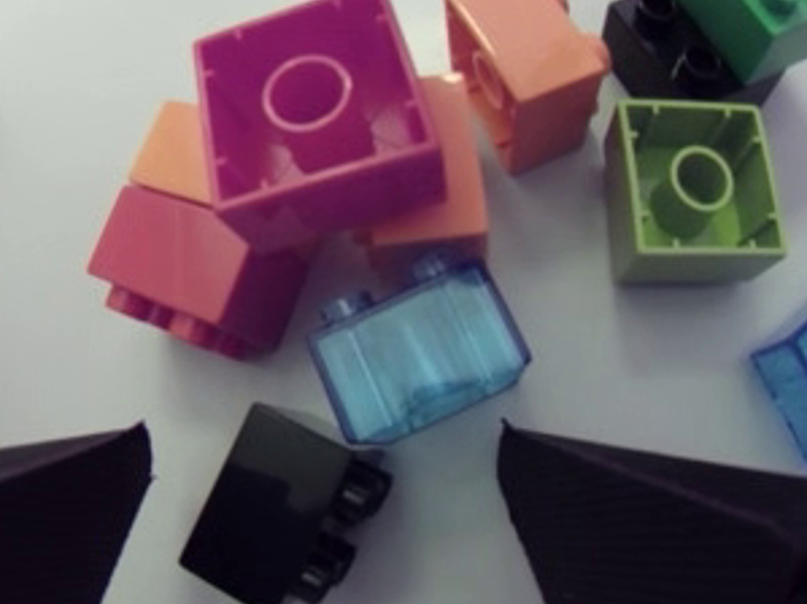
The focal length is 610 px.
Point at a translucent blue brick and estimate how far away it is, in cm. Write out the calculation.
Position in the image: (416, 354)
Opposite edges: (327, 395), (505, 306)
Apparent span = √((505 - 327)² + (395 - 306)²) = 199 px
Physical span ≈ 3.2 cm
Depth = focal length · physical span / apparent span = 610 · 3.2 / 199 = 9.8 cm
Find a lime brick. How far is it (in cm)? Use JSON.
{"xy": [694, 190], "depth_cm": 10.6}
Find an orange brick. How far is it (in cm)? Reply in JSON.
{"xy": [524, 57], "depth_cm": 10.1}
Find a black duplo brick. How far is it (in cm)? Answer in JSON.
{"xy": [290, 508], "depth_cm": 9.1}
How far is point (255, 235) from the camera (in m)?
0.09
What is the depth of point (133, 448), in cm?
10.0
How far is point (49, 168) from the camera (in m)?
0.16
